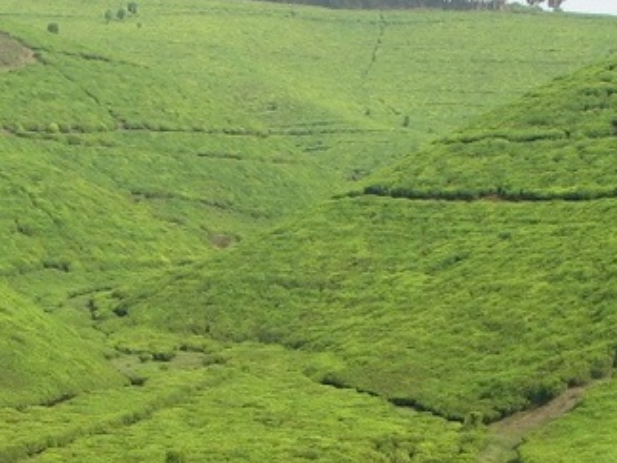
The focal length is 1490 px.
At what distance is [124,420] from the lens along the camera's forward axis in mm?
79812

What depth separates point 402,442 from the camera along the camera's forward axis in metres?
72.6

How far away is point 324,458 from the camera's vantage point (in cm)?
7020

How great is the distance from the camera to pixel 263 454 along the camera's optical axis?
71081 mm

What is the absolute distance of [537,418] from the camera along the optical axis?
75.9 m

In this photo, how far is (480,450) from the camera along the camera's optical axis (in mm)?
71695

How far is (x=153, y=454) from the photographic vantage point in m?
71.5

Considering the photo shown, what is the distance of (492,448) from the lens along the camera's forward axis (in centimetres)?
7233

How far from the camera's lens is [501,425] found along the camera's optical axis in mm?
76125

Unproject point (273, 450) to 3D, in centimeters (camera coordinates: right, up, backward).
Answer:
(-168, -1058, -7174)
